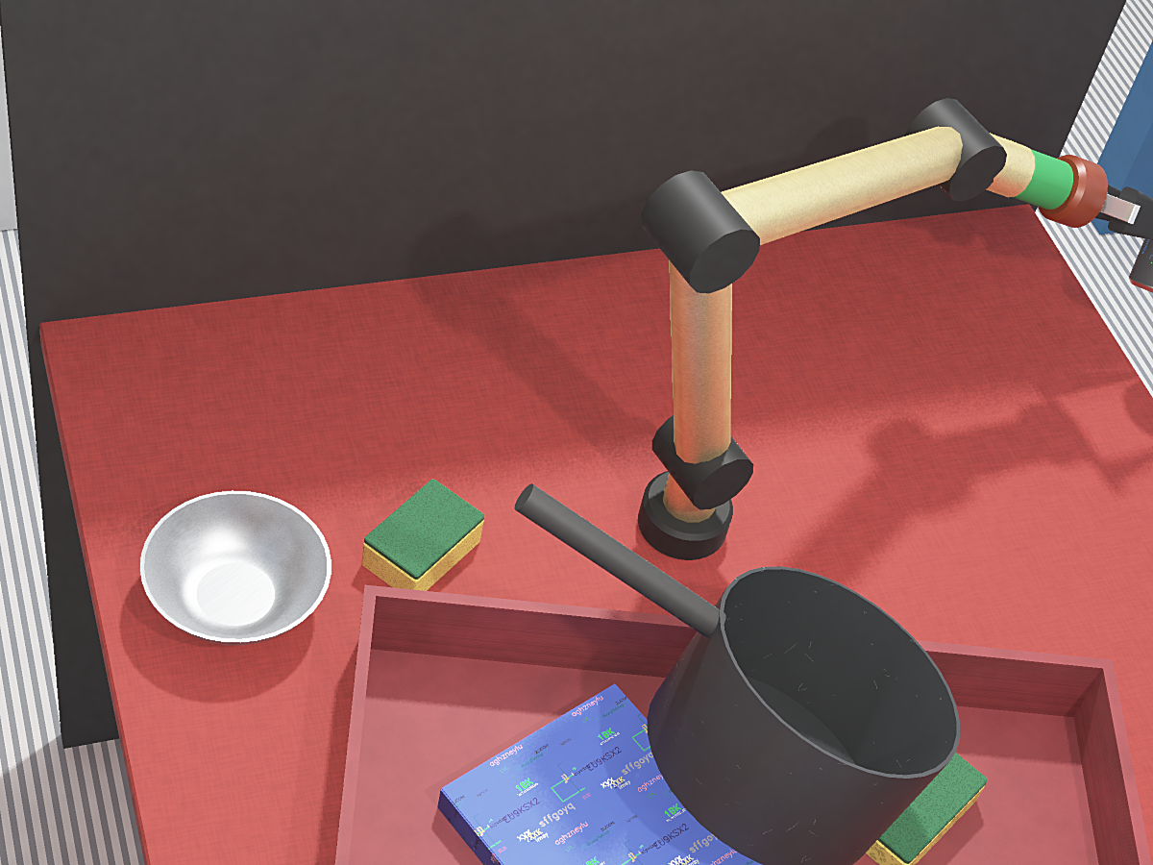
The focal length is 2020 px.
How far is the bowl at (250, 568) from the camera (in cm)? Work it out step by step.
Real span ~ 14.8 cm
Edges: (140, 568), (331, 568)
Span in pixels = 331 - 140 = 191 px
Depth = focal length * real span / span in pixels = 2020 * 14.8 / 191 = 156.5 cm
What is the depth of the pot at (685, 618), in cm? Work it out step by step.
Real span ~ 32.7 cm
Edges: (559, 502), (899, 815)
Span in pixels = sqrt((899 - 559)**2 + (815 - 502)**2) = 462 px
Depth = focal length * real span / span in pixels = 2020 * 32.7 / 462 = 143.0 cm
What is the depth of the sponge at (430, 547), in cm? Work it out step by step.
Real span ~ 6.5 cm
Edges: (396, 509), (449, 568)
Span in pixels = sqrt((449 - 396)**2 + (568 - 509)**2) = 79 px
Depth = focal length * real span / span in pixels = 2020 * 6.5 / 79 = 166.2 cm
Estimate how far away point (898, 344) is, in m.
1.926
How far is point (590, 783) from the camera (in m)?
1.525
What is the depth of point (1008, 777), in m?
1.617
